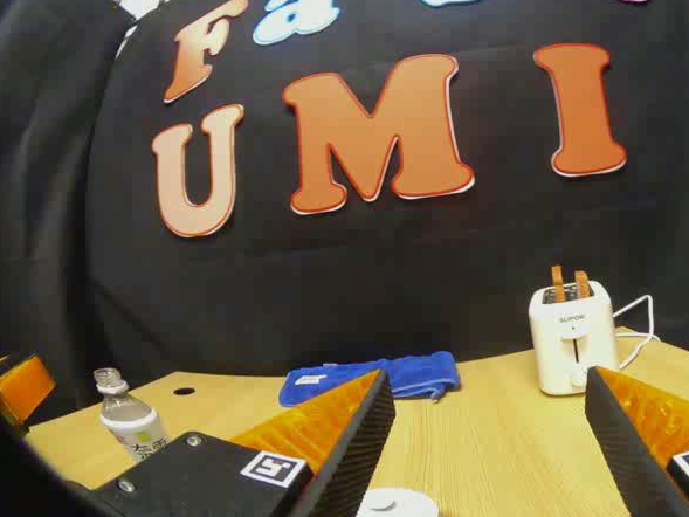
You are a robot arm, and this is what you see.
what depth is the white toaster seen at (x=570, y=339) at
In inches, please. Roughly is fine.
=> roughly 17 in
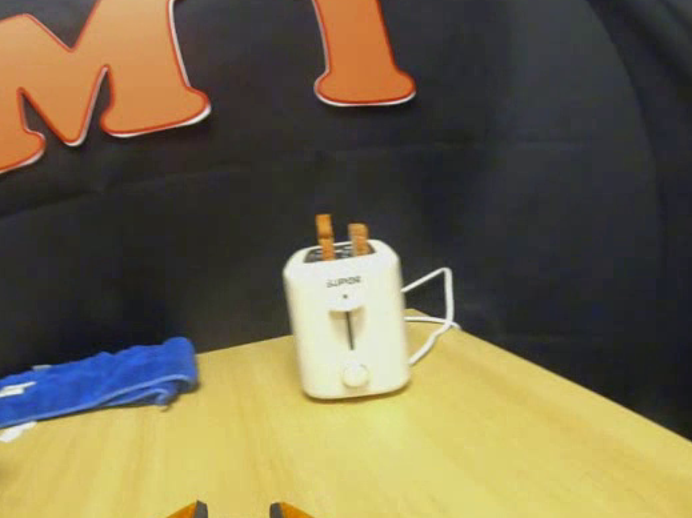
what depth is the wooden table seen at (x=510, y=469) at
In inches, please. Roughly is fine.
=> roughly 11 in
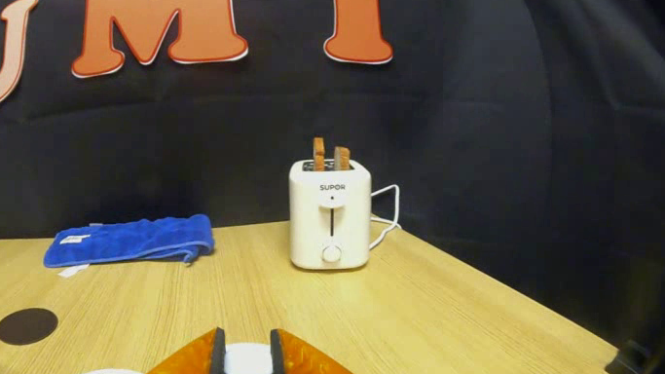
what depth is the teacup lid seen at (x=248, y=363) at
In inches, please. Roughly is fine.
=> roughly 4 in
